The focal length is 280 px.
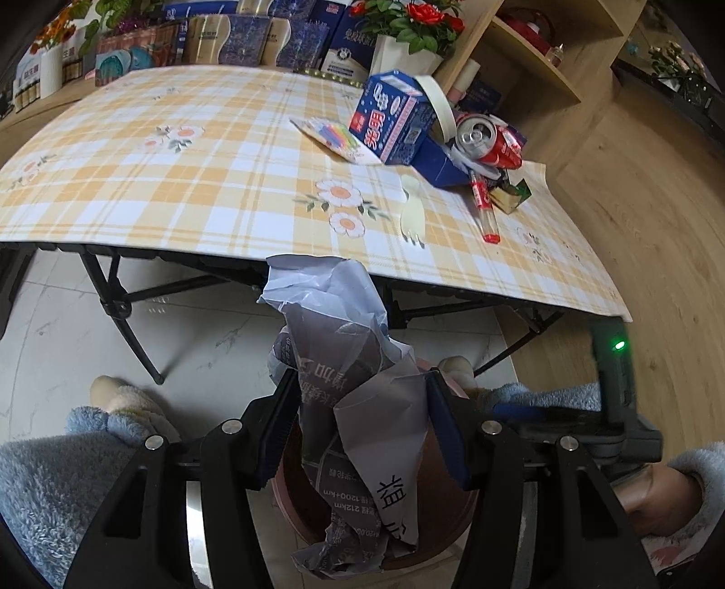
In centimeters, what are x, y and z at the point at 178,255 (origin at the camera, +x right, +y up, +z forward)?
(-10.3, 2.6, 13.3)

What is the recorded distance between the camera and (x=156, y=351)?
1.677 feet

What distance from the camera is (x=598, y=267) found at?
48.7cm

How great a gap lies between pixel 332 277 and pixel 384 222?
113mm

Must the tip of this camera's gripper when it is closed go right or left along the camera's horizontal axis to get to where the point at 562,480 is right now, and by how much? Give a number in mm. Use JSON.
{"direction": "right", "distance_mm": 53}

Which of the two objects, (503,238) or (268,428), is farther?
(503,238)

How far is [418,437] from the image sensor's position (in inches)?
4.00

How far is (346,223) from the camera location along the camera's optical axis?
0.19 metres

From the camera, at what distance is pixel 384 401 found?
9.6 cm

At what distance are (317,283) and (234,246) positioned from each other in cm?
6.8

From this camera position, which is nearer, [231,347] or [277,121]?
[277,121]

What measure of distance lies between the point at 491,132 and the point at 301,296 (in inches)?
11.15

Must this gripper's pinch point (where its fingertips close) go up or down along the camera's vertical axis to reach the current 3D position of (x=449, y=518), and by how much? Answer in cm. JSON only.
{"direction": "down", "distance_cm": 22.2}

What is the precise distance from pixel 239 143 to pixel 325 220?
0.13 meters

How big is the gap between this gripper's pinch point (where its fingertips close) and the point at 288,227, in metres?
0.10

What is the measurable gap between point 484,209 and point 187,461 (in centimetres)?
30.7

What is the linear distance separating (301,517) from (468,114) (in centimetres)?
45.6

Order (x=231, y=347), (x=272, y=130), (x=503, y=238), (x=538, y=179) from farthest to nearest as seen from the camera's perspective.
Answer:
(x=538, y=179) → (x=231, y=347) → (x=503, y=238) → (x=272, y=130)

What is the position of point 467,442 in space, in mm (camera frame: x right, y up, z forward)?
(31, -41, 69)

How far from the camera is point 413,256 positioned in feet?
0.65

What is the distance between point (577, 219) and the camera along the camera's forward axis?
66.6cm

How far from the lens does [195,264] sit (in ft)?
0.47

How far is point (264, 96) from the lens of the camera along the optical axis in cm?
30.7

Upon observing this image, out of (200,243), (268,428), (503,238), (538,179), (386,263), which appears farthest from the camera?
(538,179)

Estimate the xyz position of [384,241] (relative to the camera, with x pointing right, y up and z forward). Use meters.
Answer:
(0.017, 0.043, 0.197)

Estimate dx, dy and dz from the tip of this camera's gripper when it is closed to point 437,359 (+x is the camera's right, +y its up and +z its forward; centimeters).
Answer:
(22.7, -13.4, 65.7)

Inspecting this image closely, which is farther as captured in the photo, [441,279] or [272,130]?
[272,130]
